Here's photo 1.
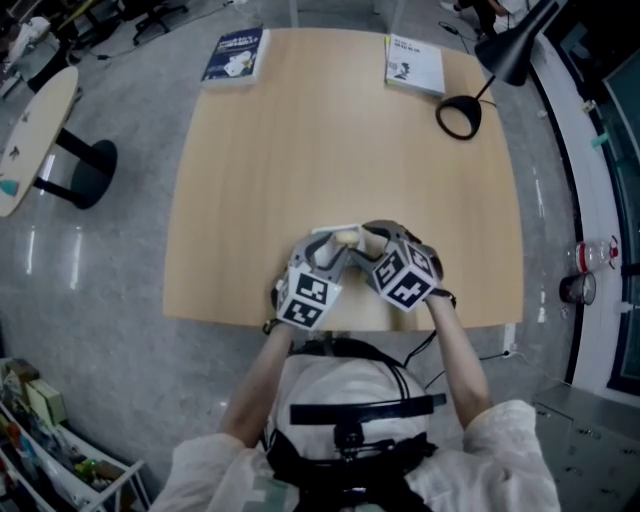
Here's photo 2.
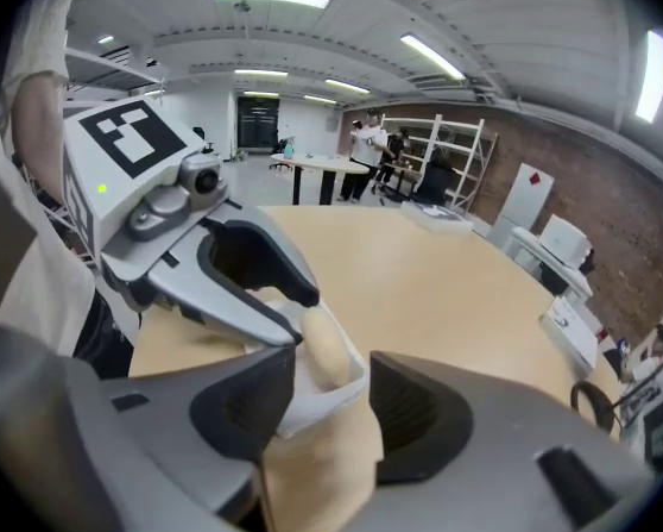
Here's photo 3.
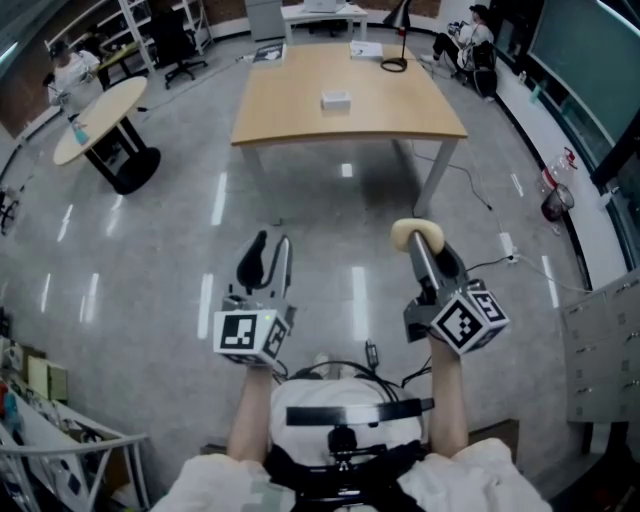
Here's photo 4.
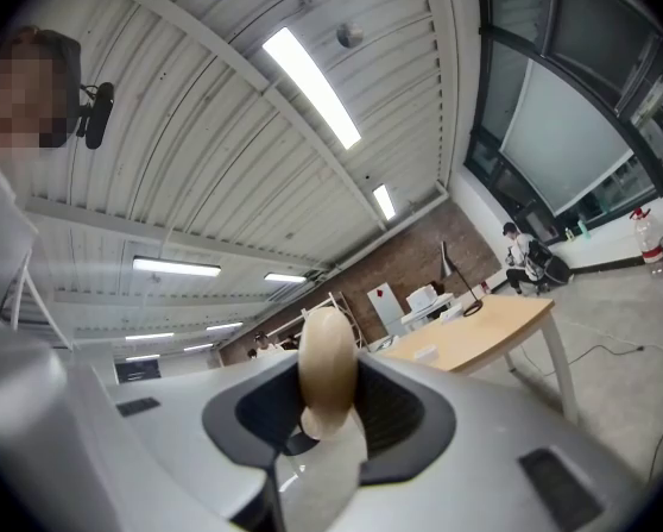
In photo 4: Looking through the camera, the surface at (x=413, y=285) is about 4.27 meters away.
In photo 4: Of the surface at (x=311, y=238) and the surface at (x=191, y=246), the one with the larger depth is the surface at (x=311, y=238).
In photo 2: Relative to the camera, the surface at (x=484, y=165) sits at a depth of 2.44 meters.
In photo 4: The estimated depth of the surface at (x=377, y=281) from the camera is 4.70 meters.
